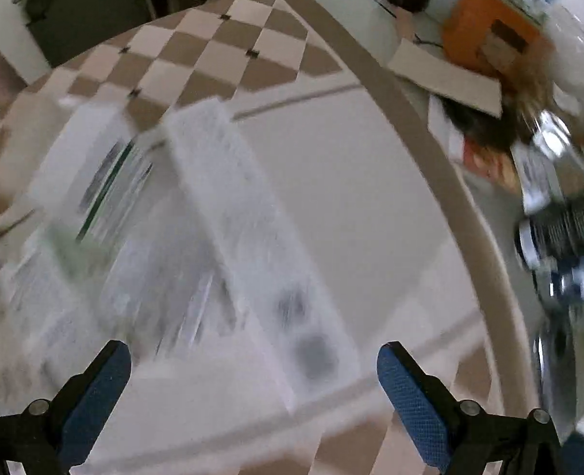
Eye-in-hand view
What depth does the camera see the spot at column 414, row 345 at?
Answer:
20.4 centimeters
Distance between the spot at column 205, row 193 and the spot at column 388, row 306 please
Answer:
15.8 centimeters
How far off is the spot at column 388, row 306 from whoever took this picture?
Answer:
20.9 centimeters
Which one's further back, the spot at column 132, row 306 or the spot at column 58, row 401?
Answer:
the spot at column 132, row 306
How far away from the viewer does the spot at column 205, row 193 sit?
Answer:
21.3 centimeters
What's the depth to the spot at column 69, row 260?
Answer:
18.7 centimeters
Report the point-to-point distance between the spot at column 58, row 401 and the spot at column 69, row 260.
Answer:
17.2 centimeters
Distance of the spot at column 34, row 110 relative to the spot at column 414, row 345?
Answer:
43.8 centimeters
